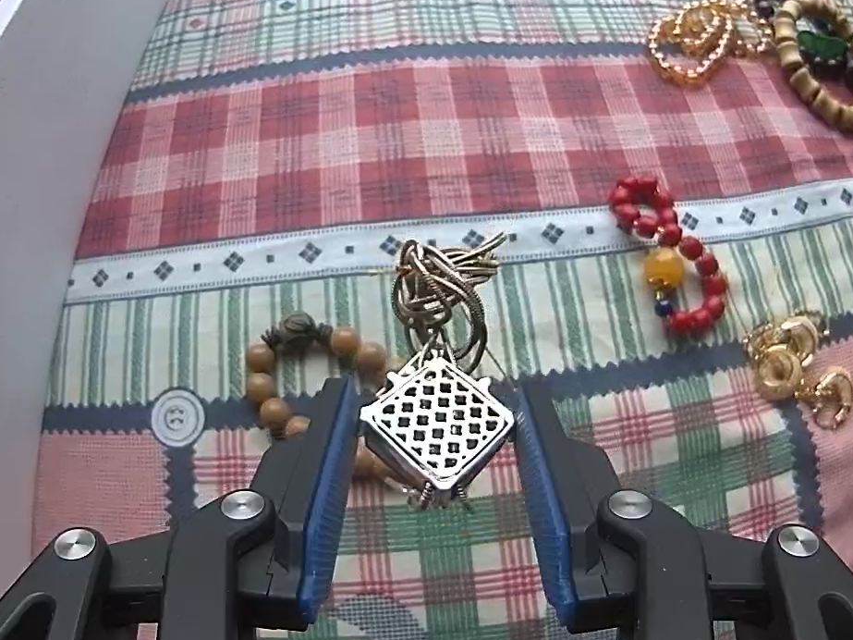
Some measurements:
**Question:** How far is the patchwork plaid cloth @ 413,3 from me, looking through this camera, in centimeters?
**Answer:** Close to 28.5 centimeters.

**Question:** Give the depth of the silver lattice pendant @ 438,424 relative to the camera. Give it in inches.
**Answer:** 4.4 inches or so.

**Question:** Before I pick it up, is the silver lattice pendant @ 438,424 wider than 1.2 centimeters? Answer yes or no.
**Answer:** Yes.

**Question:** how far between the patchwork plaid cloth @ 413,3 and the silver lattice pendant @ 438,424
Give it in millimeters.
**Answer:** Looks like 240 millimeters.

